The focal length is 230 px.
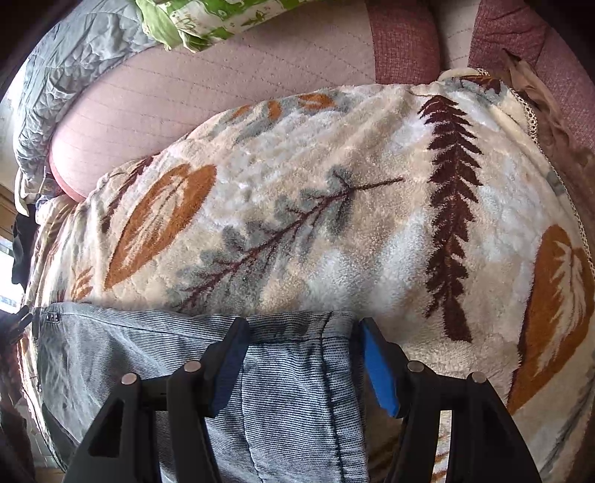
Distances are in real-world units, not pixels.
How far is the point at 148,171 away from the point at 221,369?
29.5 centimetres

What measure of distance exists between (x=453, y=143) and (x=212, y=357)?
0.22 m

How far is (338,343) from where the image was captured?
9.8 cm

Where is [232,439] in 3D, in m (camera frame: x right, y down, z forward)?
(-0.040, 0.105, 0.099)

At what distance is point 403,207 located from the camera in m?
0.13

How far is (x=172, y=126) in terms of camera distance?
244 millimetres

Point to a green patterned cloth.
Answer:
[223,19]

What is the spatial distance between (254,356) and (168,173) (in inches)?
8.92

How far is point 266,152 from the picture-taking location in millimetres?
183

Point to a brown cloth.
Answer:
[557,118]

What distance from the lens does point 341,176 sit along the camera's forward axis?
0.492 ft

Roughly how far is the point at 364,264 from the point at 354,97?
0.619ft

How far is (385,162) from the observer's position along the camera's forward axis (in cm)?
14.8

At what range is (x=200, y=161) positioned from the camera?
0.677ft

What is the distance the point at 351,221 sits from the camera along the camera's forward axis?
0.448 ft

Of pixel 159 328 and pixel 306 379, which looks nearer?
pixel 306 379

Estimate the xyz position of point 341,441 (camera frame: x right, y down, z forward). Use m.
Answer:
(0.019, 0.086, 0.082)

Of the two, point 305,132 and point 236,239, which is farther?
point 305,132

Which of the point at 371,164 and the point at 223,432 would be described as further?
the point at 371,164
